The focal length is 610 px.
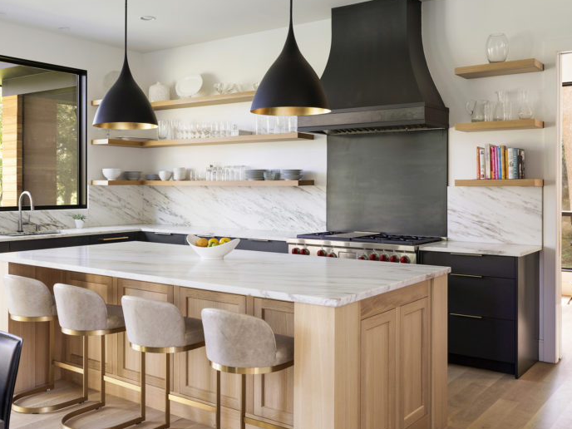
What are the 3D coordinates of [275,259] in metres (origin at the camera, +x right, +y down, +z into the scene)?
(-0.06, 0.27, 3.61)

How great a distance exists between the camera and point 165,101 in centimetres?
659

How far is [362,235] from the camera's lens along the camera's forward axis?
17.3 ft

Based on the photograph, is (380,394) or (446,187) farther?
(446,187)

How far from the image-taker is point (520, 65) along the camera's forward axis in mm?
4545

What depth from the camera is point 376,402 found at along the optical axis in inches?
111

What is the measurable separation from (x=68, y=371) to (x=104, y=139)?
2.99 metres

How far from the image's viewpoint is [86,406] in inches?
140

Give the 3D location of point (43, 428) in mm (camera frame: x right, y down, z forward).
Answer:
(-1331, 1175, 3297)

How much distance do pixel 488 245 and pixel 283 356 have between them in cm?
255

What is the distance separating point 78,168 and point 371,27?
341cm

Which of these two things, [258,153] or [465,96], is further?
[258,153]

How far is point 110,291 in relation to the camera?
12.5 ft

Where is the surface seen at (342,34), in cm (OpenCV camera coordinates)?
(49, -156, 526)

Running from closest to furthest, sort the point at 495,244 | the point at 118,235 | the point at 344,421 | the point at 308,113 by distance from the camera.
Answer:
1. the point at 344,421
2. the point at 308,113
3. the point at 495,244
4. the point at 118,235

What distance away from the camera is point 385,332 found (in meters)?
2.86

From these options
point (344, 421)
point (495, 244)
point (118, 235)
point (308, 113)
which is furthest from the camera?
point (118, 235)

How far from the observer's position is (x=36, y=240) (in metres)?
5.25

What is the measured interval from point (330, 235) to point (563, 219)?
12.4 feet

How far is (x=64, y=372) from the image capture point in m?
4.14

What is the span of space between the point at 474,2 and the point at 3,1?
387cm

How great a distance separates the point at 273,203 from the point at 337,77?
1.52 metres

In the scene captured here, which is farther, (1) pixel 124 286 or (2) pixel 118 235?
(2) pixel 118 235
